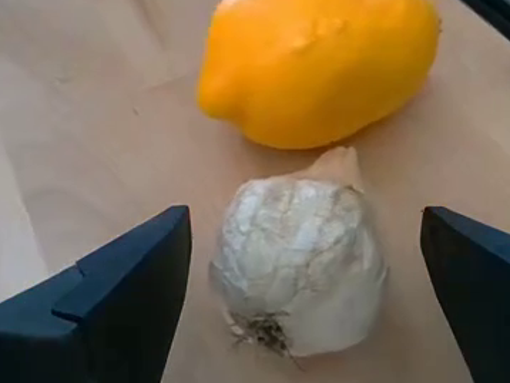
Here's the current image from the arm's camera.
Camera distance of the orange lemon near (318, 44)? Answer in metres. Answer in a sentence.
The orange lemon near (318, 44) is at a depth of 0.115 m.
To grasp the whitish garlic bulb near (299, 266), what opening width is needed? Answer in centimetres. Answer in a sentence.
The whitish garlic bulb near (299, 266) is approximately 3.5 cm in width.
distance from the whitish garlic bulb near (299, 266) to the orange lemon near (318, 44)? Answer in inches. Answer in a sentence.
The straight-line distance between the whitish garlic bulb near (299, 266) and the orange lemon near (318, 44) is 2.2 in.
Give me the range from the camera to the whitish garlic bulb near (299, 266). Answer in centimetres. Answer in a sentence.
Relative to the camera, the whitish garlic bulb near (299, 266) sits at a depth of 8.8 cm.
